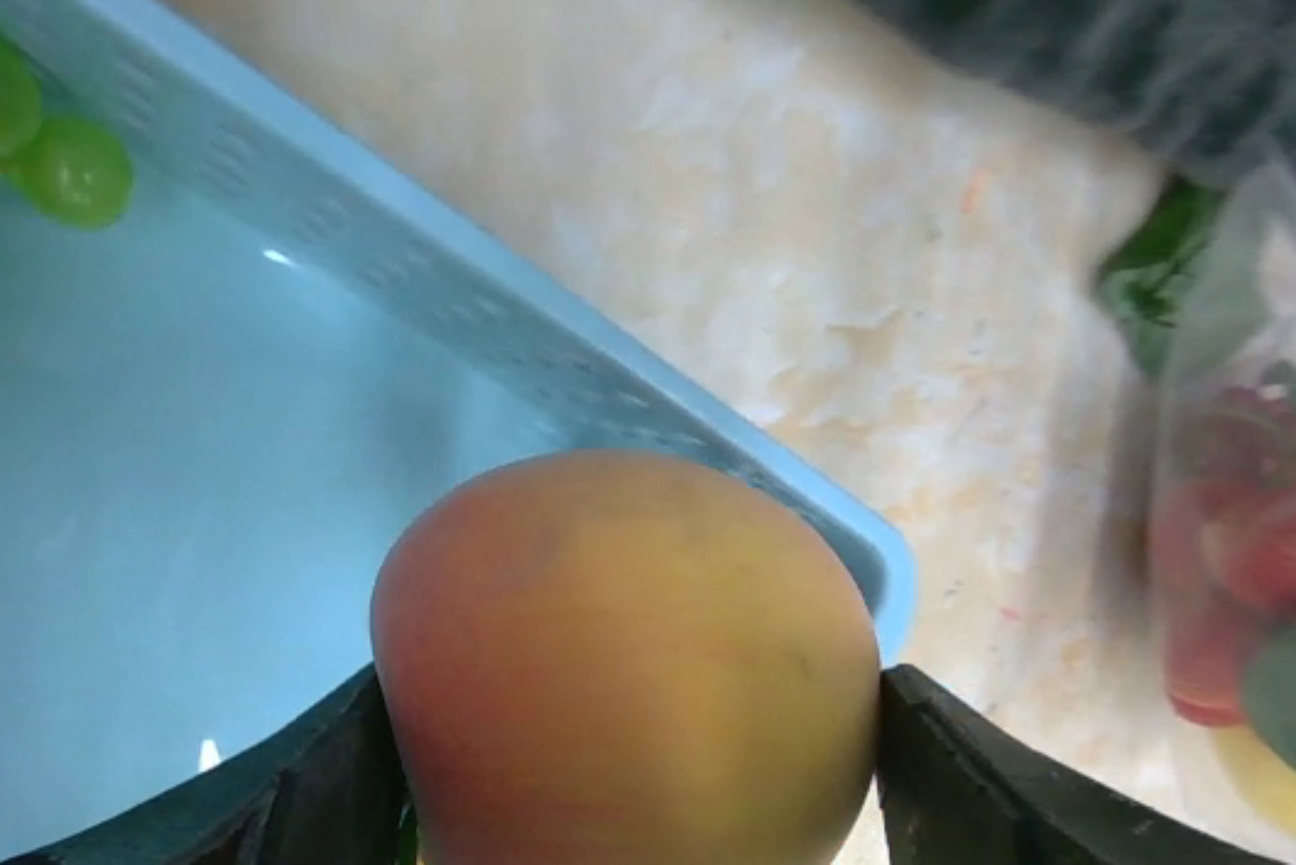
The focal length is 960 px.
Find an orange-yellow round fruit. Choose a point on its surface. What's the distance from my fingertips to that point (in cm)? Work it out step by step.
Where the fingertips would meet: pixel (648, 691), depth ~ 14.9 cm
Orange-yellow round fruit: pixel (625, 709), depth ~ 11.0 cm
Ahead = object depth - fingertip depth = 11.0 - 14.9 = -3.9 cm
Right of the fingertips ~ -0.3 cm
Down from the fingertips ~ -0.3 cm
Straight-line distance = sqrt(ahead**2 + right**2 + down**2) = sqrt((-3.9)**2 + (-0.3)**2 + (-0.3)**2) = 3.9 cm
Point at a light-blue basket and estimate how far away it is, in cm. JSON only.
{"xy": [461, 260], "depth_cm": 14.0}
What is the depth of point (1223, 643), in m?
0.272
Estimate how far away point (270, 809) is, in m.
0.092
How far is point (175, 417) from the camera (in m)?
0.200
